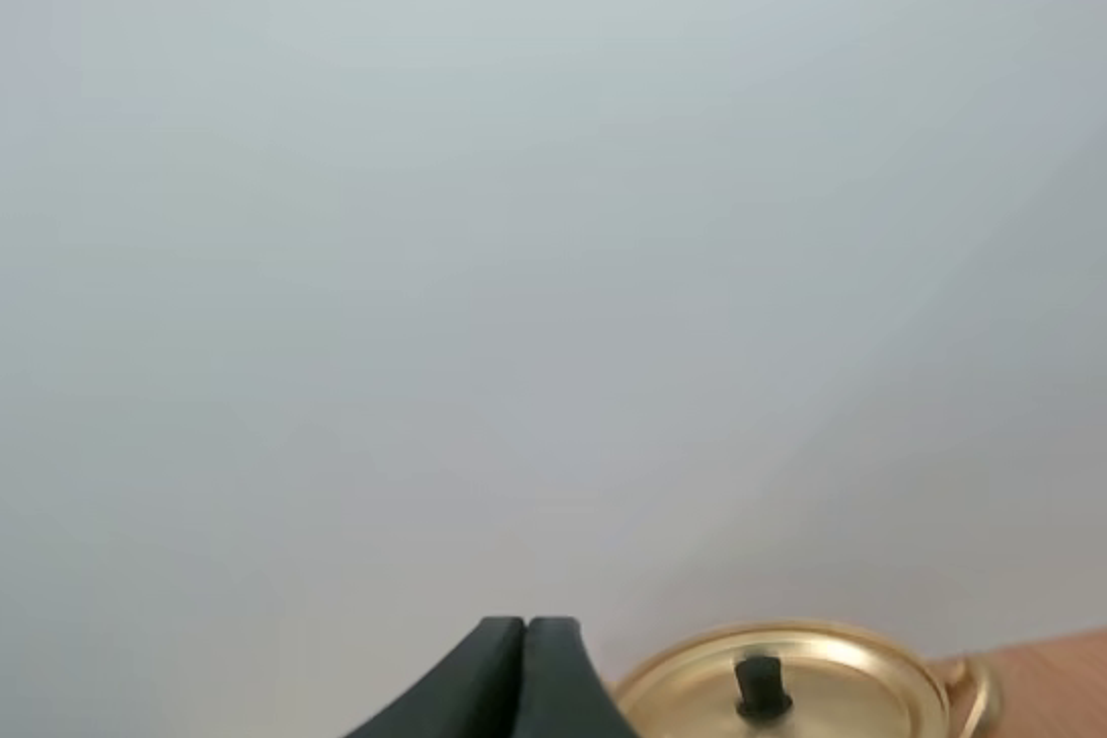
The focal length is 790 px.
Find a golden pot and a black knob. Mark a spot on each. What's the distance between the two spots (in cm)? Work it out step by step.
Golden pot: at (814, 728), depth ~ 36.1 cm
Black knob: at (765, 702), depth ~ 37.5 cm
Difference across the image ~ 2.1 cm
Depth difference = 37.5 - 36.1 = 1.4 cm
Straight-line distance = sqrt(difference across the image**2 + depth difference**2) = sqrt(2.1**2 + 1.4**2) = 2.5 cm
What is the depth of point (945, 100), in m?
0.44
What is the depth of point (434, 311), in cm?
46.2
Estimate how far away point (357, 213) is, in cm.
44.4
